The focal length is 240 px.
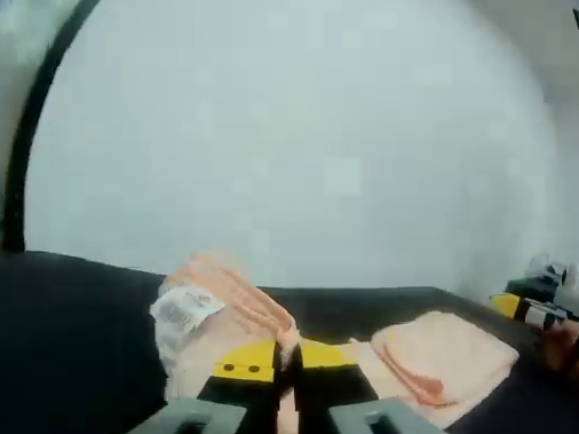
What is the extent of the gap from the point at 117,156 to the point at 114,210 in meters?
0.119

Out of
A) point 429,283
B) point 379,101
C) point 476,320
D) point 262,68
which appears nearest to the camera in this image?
point 476,320

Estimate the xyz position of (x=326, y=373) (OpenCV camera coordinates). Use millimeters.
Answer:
(14, 58, 76)

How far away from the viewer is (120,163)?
16.95 inches

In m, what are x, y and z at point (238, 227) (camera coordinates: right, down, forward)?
(-0.107, 0.021, 0.505)

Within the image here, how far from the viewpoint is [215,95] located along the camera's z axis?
0.470 meters

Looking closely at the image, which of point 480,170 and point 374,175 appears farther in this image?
point 480,170

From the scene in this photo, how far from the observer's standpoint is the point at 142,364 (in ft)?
0.591

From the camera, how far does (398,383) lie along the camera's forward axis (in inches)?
7.91

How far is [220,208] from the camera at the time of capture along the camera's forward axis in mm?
493

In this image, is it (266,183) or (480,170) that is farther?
(480,170)

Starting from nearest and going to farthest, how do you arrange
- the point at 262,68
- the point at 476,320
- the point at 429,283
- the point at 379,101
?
the point at 476,320
the point at 262,68
the point at 379,101
the point at 429,283

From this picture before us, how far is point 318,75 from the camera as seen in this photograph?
51.8 centimetres

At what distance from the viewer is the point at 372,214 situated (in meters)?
0.575

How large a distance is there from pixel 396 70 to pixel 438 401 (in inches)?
29.77

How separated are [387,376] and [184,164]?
0.508m

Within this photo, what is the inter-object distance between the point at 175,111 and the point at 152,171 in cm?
13.8

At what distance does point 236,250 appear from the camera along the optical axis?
0.507 metres

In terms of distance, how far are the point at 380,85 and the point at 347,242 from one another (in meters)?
0.433

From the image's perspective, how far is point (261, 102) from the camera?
0.494 m

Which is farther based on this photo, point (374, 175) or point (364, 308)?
point (374, 175)

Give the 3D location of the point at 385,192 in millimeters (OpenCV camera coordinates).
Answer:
(241, -63, 579)

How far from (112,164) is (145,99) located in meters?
0.163
